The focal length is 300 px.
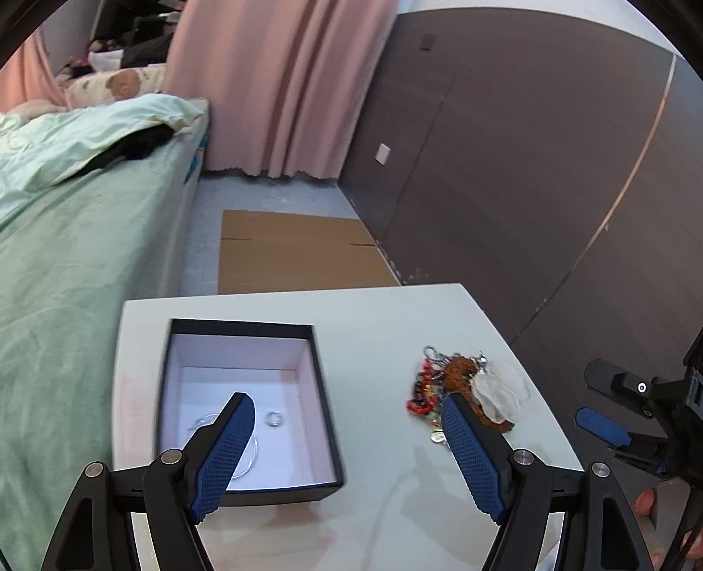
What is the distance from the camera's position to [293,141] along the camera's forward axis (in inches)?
55.82

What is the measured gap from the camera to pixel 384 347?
0.29 m

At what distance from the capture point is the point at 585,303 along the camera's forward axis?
507mm

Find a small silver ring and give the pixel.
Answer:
(274,419)

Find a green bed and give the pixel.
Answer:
(55, 271)

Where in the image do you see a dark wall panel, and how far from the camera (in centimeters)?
(537, 175), 62.1 centimeters

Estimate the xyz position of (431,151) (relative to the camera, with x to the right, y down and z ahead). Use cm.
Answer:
(29.3, -50.2, 99.9)

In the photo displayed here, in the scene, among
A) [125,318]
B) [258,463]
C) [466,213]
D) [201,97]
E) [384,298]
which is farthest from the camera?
[201,97]

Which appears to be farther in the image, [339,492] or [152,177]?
[152,177]

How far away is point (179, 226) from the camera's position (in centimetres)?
66.3

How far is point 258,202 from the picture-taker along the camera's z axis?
4.450ft

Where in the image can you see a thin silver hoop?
(252, 457)

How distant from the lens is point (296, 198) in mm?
1485

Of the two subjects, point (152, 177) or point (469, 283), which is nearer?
point (152, 177)

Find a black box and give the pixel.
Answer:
(324, 382)

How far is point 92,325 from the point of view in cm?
20.0

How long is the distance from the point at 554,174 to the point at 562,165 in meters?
0.03

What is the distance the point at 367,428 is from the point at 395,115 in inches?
53.01

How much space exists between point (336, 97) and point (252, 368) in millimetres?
1521

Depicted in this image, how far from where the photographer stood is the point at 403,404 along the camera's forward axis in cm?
24.9

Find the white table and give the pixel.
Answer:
[382,319]

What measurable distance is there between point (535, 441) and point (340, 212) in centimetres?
139.9

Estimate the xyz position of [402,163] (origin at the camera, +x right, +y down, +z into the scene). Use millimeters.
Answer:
(213, -513, 1161)
